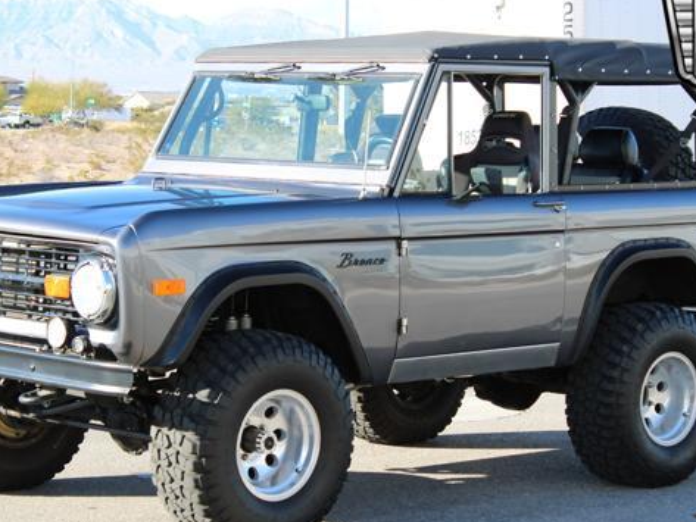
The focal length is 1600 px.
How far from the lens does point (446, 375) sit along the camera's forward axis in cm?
711

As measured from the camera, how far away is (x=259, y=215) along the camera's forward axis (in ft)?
20.7

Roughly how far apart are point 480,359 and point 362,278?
0.85 metres

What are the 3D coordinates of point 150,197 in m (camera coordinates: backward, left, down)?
(-6.74, 0.83, -0.27)

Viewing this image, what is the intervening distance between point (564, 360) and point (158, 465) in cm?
226

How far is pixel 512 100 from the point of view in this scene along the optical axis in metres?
8.18

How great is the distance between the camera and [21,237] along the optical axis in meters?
6.26

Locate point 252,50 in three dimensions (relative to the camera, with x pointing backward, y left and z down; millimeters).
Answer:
(-7905, 472, -1038)

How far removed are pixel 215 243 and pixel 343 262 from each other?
0.65 metres

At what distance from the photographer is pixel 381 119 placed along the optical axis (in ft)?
23.5

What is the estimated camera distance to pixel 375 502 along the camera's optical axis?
7.32 metres

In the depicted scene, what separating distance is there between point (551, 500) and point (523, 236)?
4.10 feet

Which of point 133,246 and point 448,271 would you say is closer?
point 133,246

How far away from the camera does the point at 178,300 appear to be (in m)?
6.03

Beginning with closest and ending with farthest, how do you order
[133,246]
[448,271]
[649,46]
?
[133,246] < [448,271] < [649,46]

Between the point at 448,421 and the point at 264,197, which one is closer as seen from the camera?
the point at 264,197

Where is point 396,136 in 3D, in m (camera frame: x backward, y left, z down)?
(-7.01, -0.21, -0.55)

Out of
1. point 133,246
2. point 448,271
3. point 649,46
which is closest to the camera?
point 133,246

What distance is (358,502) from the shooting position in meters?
7.32

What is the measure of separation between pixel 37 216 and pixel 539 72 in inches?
102

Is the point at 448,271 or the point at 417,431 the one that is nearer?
the point at 448,271

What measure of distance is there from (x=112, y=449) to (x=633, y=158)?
316 cm

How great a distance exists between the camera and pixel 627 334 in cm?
769
